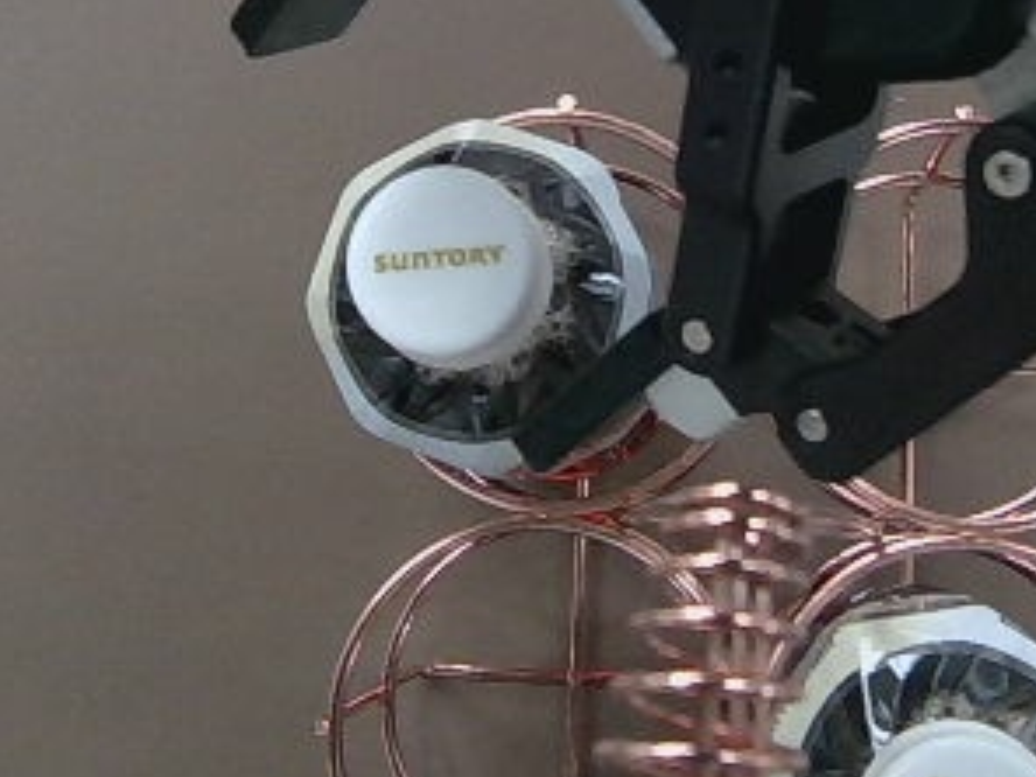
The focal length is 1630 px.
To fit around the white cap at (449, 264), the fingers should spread 4.0 cm.
